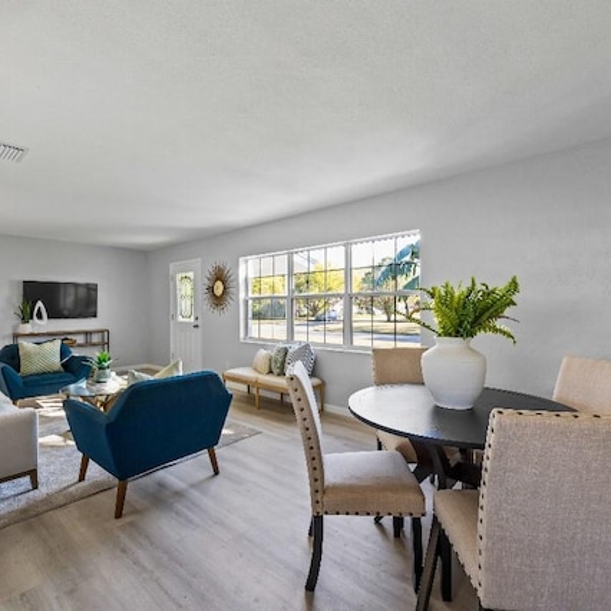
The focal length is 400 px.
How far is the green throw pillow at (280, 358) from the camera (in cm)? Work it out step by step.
Endpoints: (282, 344), (275, 375)
Real size ≈ 36.4 cm
Apparent size = √((282 - 275)² + (375 - 344)²) = 32 px
Depth = focal length × real size / apparent size = 400 × 36.4 / 32 = 455.0 cm
